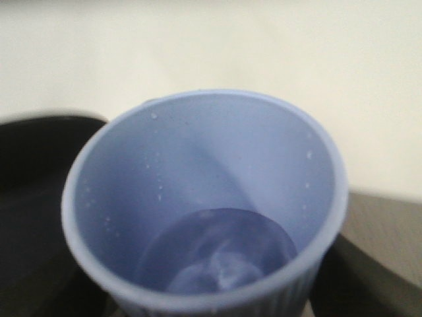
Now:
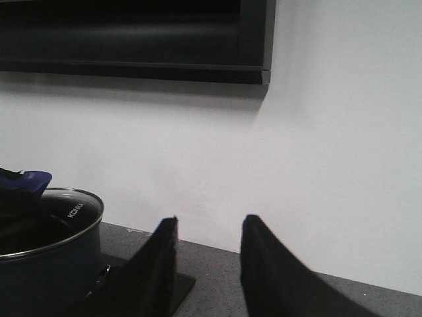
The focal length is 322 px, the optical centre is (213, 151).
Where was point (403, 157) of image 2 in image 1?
out of view
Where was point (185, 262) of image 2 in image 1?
hidden
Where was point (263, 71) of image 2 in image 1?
out of view
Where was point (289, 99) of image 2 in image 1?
out of view
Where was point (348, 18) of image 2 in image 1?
out of view
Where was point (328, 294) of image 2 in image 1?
on the gripper
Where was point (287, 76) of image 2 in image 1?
out of view
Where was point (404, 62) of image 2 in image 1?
out of view
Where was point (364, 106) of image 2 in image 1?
out of view
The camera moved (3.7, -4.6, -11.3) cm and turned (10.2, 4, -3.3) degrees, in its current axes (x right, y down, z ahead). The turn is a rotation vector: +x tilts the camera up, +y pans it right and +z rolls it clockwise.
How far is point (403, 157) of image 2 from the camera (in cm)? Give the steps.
Same point in image 1: out of view, so can't triangulate
Estimated depth ≈ 45.6 cm
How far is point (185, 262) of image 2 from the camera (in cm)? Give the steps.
Same point in image 1: hidden, so can't triangulate
Estimated depth ≈ 55.4 cm
